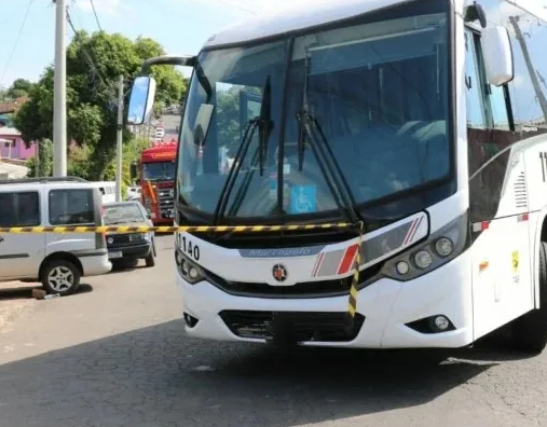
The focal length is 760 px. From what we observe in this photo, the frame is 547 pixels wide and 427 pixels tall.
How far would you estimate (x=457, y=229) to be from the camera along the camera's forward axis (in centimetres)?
530

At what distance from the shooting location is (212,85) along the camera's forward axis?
6466 mm

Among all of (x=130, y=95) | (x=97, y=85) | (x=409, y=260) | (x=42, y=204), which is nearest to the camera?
(x=409, y=260)

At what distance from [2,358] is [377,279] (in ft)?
15.6

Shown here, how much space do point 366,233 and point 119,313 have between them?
6.41m

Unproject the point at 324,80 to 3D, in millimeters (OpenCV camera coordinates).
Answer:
(397, -1044, 5900)

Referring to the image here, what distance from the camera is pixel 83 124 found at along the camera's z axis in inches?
1569

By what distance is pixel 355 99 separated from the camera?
227 inches

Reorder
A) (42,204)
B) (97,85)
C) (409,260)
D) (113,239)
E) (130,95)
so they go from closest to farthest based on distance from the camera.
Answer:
(409,260) → (130,95) → (42,204) → (113,239) → (97,85)

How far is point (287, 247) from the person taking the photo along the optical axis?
5.72 metres

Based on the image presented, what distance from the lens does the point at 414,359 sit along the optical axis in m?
6.94

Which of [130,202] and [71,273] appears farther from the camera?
[130,202]

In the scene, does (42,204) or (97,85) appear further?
(97,85)

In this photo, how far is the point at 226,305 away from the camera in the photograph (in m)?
5.98

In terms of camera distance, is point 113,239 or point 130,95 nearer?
point 130,95

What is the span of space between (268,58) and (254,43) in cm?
21

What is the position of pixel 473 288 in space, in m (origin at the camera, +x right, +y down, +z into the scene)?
(1.44, 0.54, 5.42)

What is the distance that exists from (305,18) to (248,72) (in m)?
0.64

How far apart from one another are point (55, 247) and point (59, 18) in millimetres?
9009

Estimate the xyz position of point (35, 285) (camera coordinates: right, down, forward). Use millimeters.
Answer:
(-4710, 1415, 15189)

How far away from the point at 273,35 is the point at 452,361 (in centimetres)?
327

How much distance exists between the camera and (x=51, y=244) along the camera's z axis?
13.4 metres

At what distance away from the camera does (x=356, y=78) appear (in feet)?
19.1
